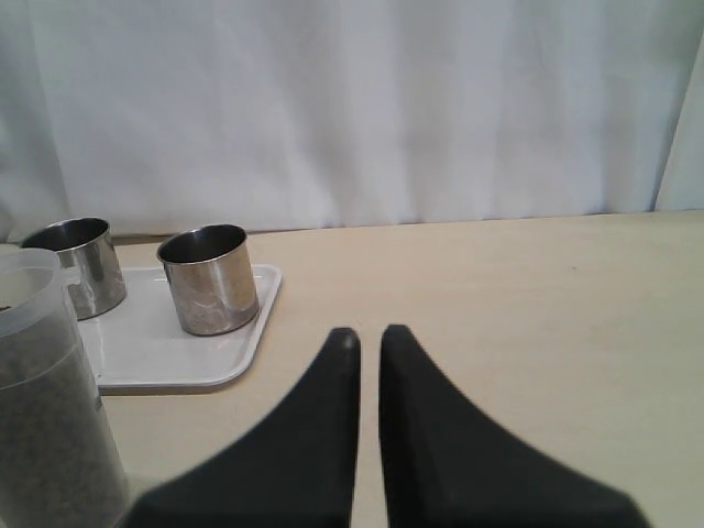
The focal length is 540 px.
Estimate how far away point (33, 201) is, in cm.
70.0
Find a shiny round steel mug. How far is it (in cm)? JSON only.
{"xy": [201, 275], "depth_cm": 48.8}
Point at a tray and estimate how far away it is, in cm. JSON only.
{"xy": [138, 347], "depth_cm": 50.7}
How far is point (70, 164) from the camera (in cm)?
67.9
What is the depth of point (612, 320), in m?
0.501
